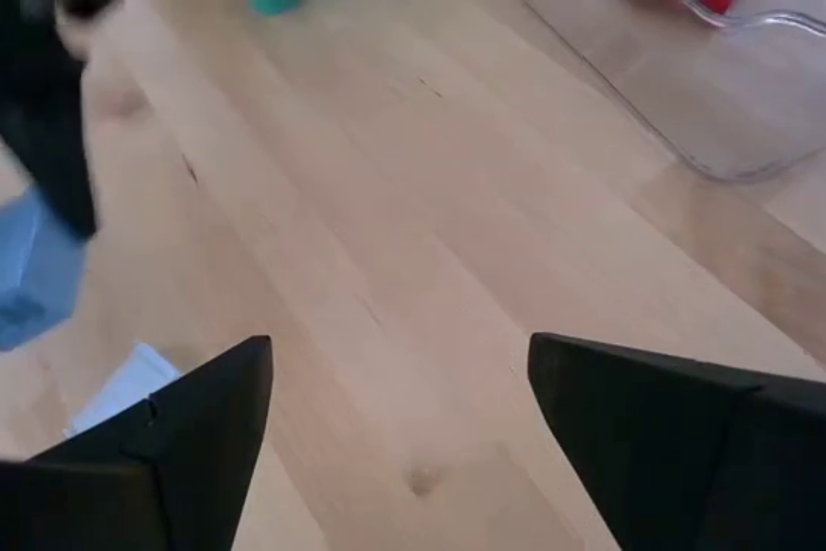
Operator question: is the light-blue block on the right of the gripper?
no
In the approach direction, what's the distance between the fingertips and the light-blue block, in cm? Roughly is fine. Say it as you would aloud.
nine centimetres
